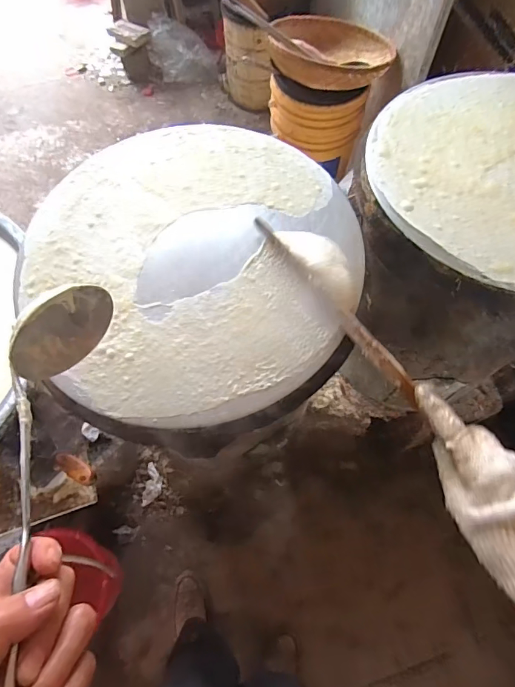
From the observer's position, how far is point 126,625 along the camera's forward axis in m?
1.07

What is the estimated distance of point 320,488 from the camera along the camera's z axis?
1183mm

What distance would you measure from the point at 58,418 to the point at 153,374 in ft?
1.22

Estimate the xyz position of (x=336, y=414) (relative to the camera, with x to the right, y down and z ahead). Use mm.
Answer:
(172, 155, 914)

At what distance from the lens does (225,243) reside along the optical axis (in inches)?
18.77

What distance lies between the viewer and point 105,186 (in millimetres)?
517

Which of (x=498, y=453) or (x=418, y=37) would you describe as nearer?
(x=498, y=453)

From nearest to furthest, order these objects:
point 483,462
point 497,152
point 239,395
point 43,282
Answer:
point 483,462
point 239,395
point 43,282
point 497,152

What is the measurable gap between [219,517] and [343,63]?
1344mm

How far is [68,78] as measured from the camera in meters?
1.84

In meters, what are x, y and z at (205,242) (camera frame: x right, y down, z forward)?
(-0.059, -0.115, 0.478)

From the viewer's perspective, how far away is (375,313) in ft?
2.20

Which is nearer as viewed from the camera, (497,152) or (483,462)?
(483,462)

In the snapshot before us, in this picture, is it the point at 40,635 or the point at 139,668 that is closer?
the point at 40,635

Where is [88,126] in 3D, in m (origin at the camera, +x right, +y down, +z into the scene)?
(-0.696, -0.893, 1.730)

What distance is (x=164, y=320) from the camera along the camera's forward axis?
44.8 centimetres

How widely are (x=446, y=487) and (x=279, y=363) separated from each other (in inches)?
7.40

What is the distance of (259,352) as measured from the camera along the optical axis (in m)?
0.43

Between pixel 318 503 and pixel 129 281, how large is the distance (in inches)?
36.55

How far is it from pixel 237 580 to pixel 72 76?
2.08 metres

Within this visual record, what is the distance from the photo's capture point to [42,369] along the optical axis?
14.14 inches

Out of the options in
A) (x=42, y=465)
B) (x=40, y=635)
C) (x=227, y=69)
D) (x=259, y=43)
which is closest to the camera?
(x=40, y=635)

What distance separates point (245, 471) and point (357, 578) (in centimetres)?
39.5
